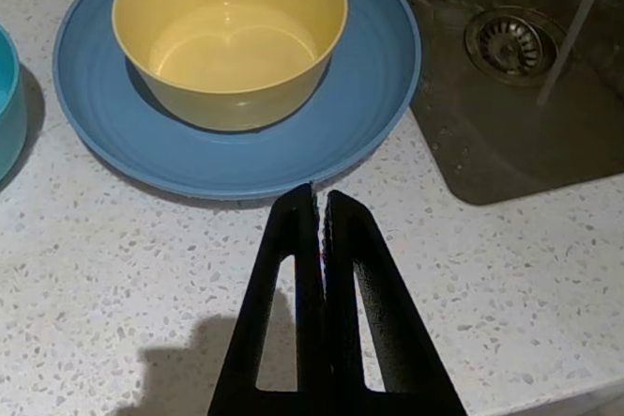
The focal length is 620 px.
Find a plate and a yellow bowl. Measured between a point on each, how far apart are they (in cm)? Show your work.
Plate: at (209, 164), depth ≈ 33.6 cm
Yellow bowl: at (230, 5), depth ≈ 38.1 cm
Offset across the image ≈ 10.5 cm
Depth offset = 38.1 − 33.6 = 4.5 cm
Straight-line distance = √(offset across the image² + depth offset²) = √(10.5² + 4.5²) = 11.4 cm
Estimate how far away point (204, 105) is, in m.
0.322
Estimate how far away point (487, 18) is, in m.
0.673
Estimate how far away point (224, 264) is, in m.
0.317
